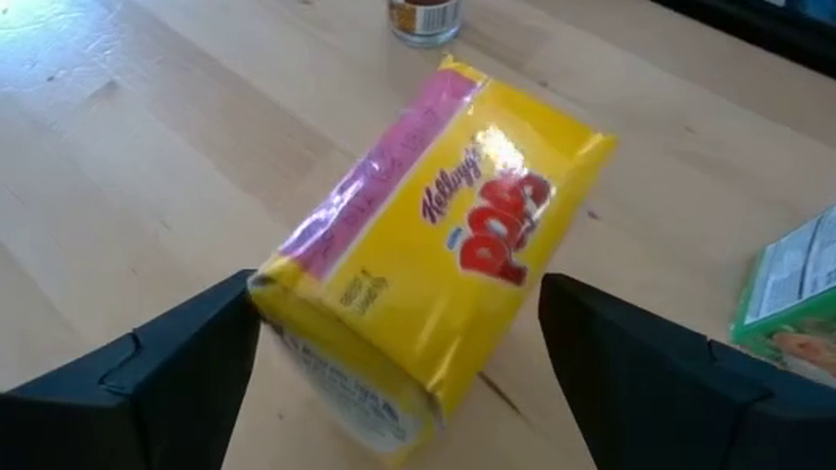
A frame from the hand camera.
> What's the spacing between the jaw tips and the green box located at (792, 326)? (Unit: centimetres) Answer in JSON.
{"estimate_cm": 15.1}
